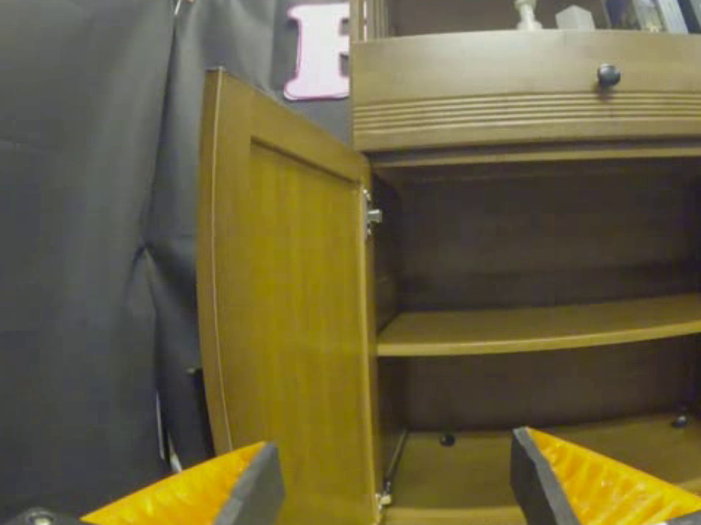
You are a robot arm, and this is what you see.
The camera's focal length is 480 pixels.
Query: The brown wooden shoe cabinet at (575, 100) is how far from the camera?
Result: Looks like 455mm.
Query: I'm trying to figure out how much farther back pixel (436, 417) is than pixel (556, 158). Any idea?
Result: 407mm.
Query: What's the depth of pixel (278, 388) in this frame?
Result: It's roughly 306mm from the lens.
